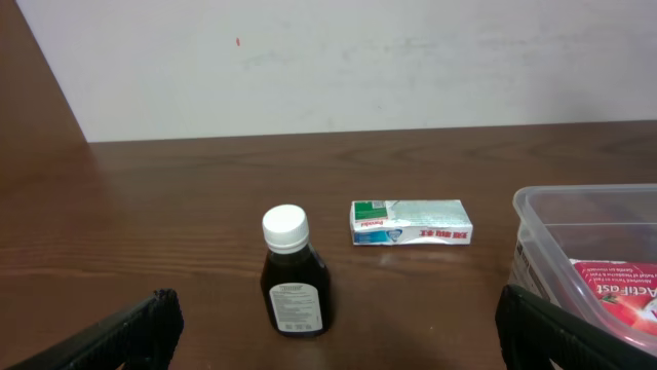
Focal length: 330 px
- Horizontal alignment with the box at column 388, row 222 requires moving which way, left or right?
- Right.
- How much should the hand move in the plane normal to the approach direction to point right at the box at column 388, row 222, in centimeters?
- 5.8 centimeters right / 10.9 centimeters down.
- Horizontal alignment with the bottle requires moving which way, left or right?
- Left.
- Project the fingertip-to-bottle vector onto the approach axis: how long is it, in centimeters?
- 10.9 centimeters.
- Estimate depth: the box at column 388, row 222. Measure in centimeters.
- 33.5 centimeters.
